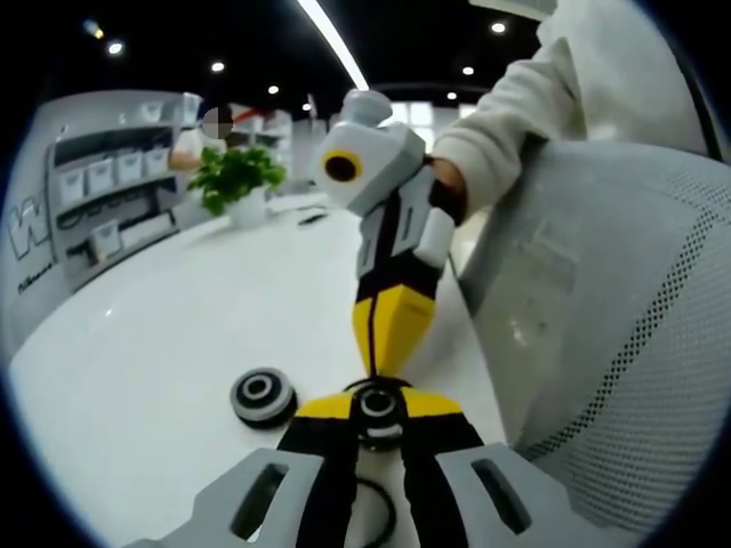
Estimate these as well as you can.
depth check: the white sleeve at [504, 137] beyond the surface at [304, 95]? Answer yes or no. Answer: No.
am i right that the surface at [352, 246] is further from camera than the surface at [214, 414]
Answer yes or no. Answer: Yes.
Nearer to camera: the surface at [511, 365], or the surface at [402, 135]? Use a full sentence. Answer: Between the surface at [511, 365] and the surface at [402, 135], the one closer to the camera is the surface at [402, 135].
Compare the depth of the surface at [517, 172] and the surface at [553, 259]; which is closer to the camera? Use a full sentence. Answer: Comparing the surface at [517, 172] and the surface at [553, 259], the smaller distance from the camera belongs to the surface at [553, 259].
